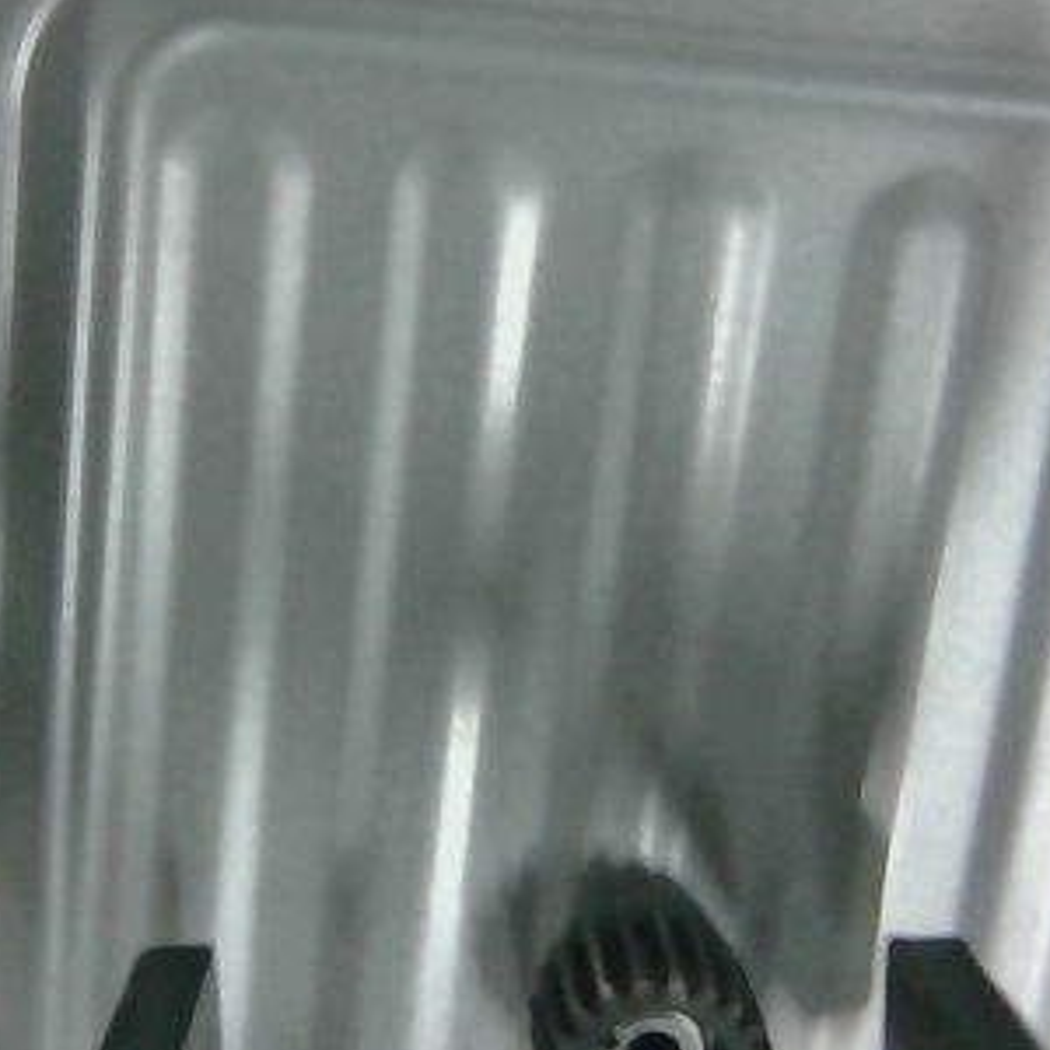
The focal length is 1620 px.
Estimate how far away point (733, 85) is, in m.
0.138
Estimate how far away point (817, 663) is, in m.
0.149
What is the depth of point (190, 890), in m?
0.155
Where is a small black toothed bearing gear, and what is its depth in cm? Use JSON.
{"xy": [649, 1037], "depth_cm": 15.1}
